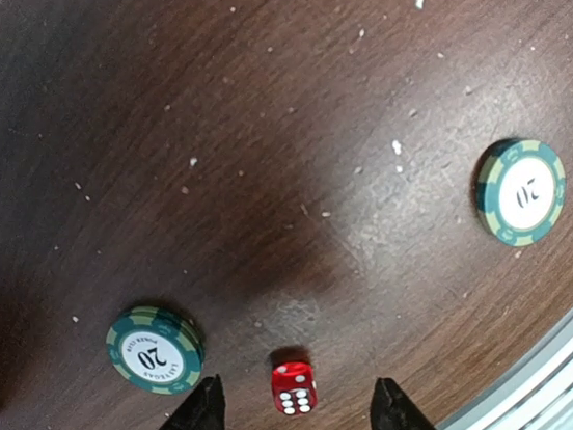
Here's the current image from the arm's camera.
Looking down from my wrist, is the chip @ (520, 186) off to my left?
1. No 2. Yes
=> 1
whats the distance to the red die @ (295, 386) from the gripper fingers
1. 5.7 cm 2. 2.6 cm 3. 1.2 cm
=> 2
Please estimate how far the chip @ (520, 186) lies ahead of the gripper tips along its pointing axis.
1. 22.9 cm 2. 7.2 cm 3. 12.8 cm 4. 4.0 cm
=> 4
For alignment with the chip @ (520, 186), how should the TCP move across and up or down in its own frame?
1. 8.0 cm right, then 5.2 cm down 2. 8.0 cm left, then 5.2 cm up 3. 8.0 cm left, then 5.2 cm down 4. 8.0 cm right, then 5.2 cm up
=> 4
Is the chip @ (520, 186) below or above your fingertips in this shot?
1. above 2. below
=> 1
